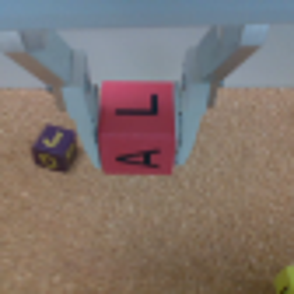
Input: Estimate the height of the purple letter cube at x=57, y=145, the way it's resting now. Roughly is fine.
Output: It's 4 cm tall.
